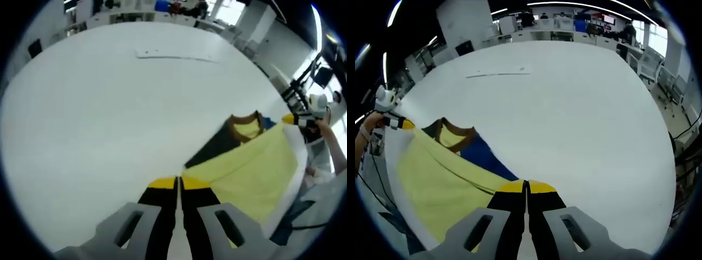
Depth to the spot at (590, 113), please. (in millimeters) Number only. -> 197
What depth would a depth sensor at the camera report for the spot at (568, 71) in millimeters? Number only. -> 307
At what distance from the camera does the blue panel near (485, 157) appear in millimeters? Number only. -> 170
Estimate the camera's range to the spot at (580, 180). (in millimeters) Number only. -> 132
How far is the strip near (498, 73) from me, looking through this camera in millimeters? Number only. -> 364
